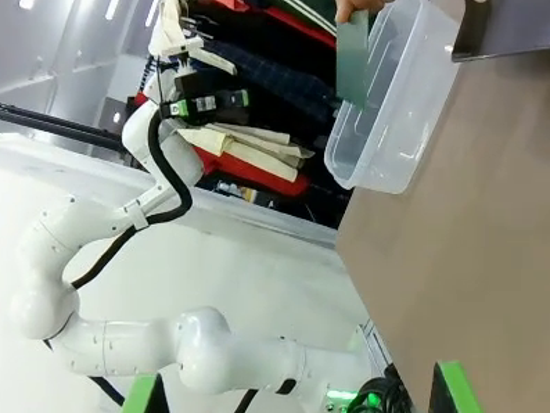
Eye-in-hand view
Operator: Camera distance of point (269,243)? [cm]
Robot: 205.0 cm
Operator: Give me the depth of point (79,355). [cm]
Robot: 86.1 cm
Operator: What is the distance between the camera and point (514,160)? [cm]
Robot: 53.4 cm
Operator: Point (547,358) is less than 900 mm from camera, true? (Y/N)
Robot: Y
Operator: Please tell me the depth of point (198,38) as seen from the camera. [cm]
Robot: 182.2 cm
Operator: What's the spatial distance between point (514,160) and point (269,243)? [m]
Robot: 1.559 m
